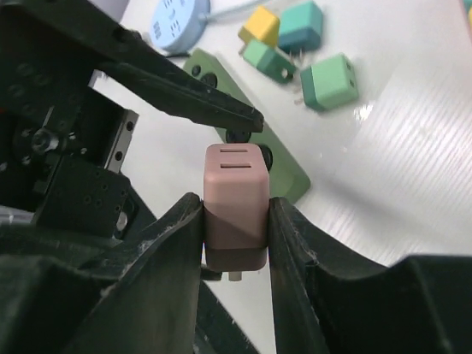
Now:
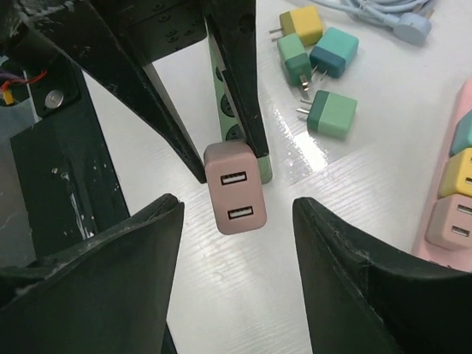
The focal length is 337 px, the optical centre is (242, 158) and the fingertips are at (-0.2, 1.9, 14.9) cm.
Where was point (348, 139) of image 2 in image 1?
[362, 95]
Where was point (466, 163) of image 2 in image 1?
out of view
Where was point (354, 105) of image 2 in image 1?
[341, 59]
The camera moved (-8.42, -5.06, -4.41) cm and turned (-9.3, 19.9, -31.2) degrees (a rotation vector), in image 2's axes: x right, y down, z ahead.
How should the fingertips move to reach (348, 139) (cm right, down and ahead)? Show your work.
Same point in image 1: (362, 95)
Lens distortion: small
Corrected for the turn = (362, 95) rotated by (9.3, -19.9, 31.2) degrees = (276, 84)
Disparity in x = 276 - 348 = -72 px
Pixels from centre = 276 - 242 = 34 px
Depth = (focal length · move right - pixels from centre · move ahead) / disparity = (337 · (-8.42) - 34 · (-4.41)) / (-72) = (-2837.54 - (-149.94)) / (-72) = -2687.6 / (-72) = 37.3 cm
Right of the camera = (x - centre x) · depth / focal length = (348 - 242) · 37.3 / 337 = 11.7 cm
Down from the camera = (y - centre y) · depth / focal length = (139 - 158) · 37.3 / 337 = -2.1 cm
From the fingertips = (right, down, depth) - fingertips = (11.7, -2.1, 37.3) - (-0.2, 1.9, 14.9) = (11.9, -4.0, 22.4) cm
Between the fingers? no
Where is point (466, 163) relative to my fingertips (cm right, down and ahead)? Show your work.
Same point in image 1: out of view, so can't triangulate
Depth by eye ≈ 27.3 cm
Right of the camera ≈ 18.4 cm
Down from the camera ≈ 0.4 cm
From the fingertips = (right, down, depth) - fingertips = (18.4, 0.4, 27.3) - (-0.2, 1.9, 14.9) = (18.6, -1.5, 12.4) cm
Between the fingers? no
